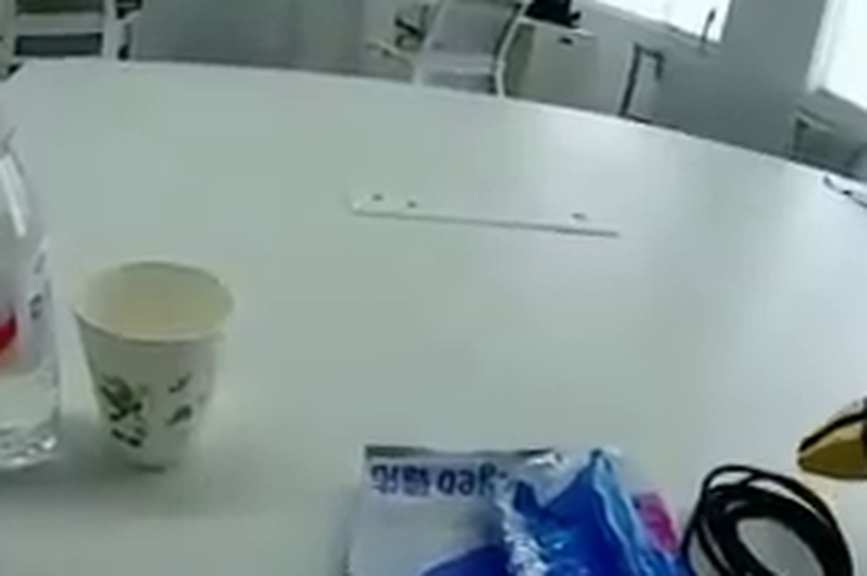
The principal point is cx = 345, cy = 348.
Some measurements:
[request] Along the camera axes (x right, y down, z forward), how far is the paper cup from the camera in each direction? Give signed values in inches.
[reply] (-3.2, 0.4, 10.9)
[request] In inches, what is the displacement from the camera's optical center to the blue packet? Use the axes x right, y down, z forward.
[reply] (4.1, 3.9, 10.8)
